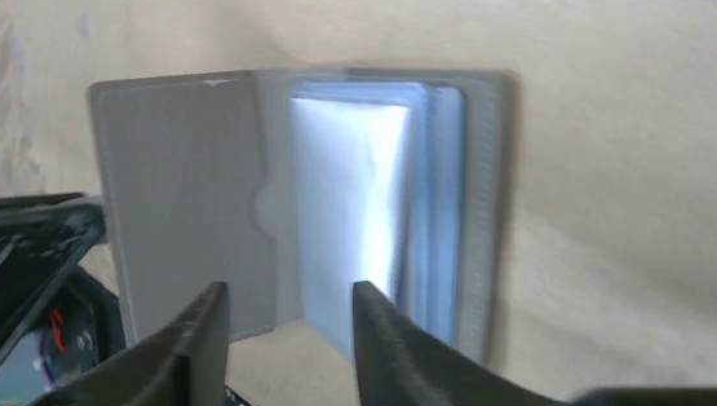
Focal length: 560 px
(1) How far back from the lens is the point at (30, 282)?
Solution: About 8 in.
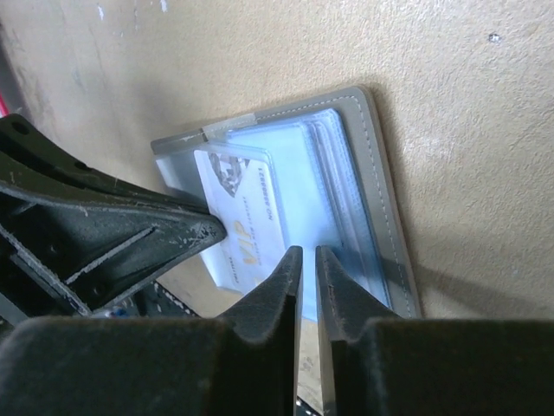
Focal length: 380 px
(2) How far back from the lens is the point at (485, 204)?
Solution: About 4 in.
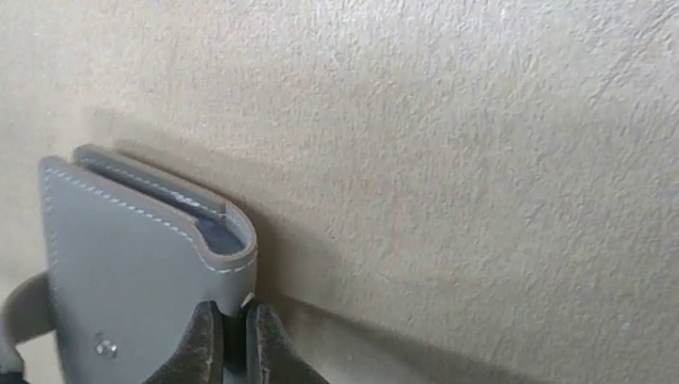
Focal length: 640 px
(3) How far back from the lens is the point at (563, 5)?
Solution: About 4 in.
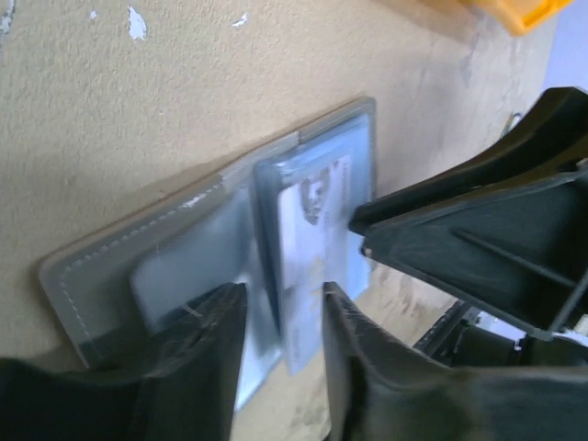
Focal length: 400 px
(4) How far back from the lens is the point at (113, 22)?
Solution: About 4 in.
